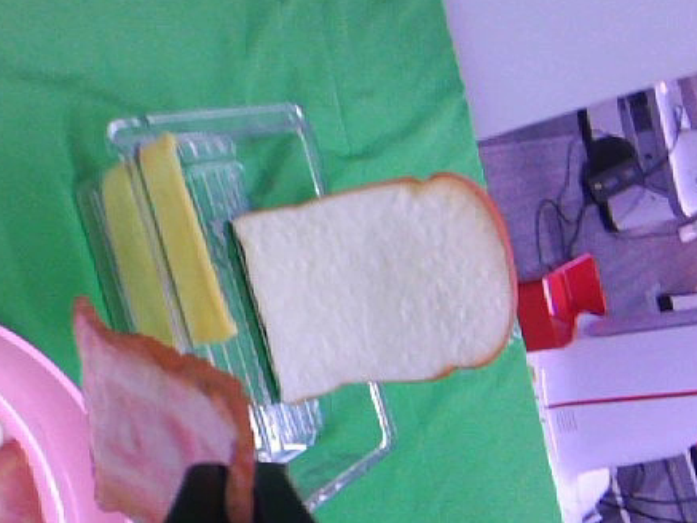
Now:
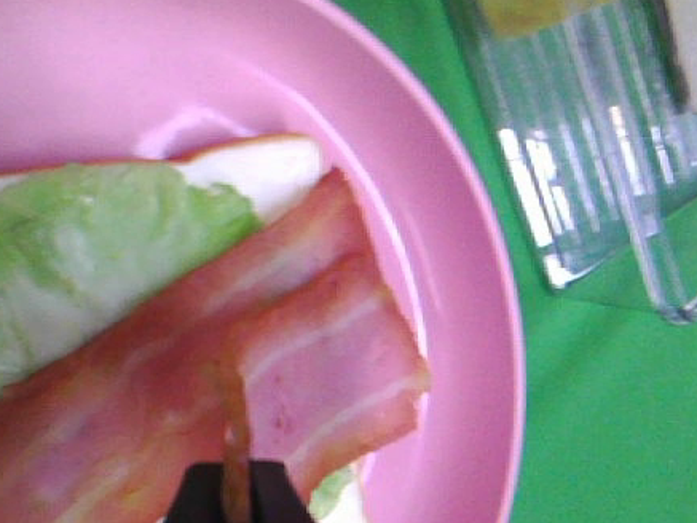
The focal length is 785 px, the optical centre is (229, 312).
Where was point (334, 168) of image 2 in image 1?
[11, 439]
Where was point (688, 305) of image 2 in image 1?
out of view
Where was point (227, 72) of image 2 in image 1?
out of view
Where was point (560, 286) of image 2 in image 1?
out of view
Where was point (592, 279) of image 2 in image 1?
hidden
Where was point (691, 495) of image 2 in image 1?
out of view
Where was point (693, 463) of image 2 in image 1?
out of view
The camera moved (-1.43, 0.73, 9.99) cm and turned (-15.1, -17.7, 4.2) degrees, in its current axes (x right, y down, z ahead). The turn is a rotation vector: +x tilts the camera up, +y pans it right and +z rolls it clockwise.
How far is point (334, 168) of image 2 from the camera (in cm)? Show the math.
In image 1: (11, 439)
Lens distortion: small
Without the rotation = (11, 439) rotated by (15.1, 17.7, -4.2) degrees = (263, 235)
Disparity in x = 263 - 334 = -71 px
Pixels from centre = 263 - 229 = 34 px
Depth = (focal length * move right - pixels from centre * move ahead) / disparity = (785 * (-1.43) - 34 * 9.99) / (-71) = (-1122.55 - 339.66) / (-71) = -1462.21 / (-71) = 20.6 cm
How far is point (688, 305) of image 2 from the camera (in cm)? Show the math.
In image 1: out of view, so can't triangulate
Depth ~ 23.5 cm
